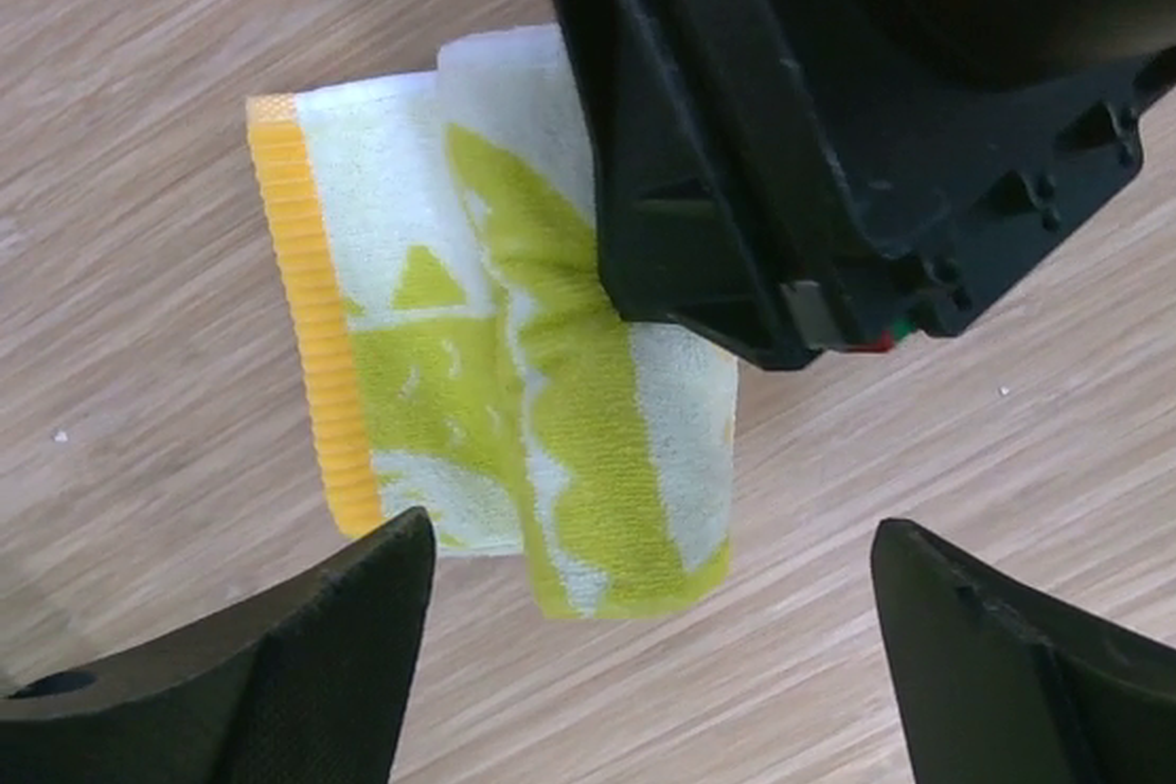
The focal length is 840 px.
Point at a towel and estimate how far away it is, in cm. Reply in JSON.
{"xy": [426, 401], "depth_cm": 21.7}
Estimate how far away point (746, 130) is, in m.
0.085
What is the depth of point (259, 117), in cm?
19.9
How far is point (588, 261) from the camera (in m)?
0.170
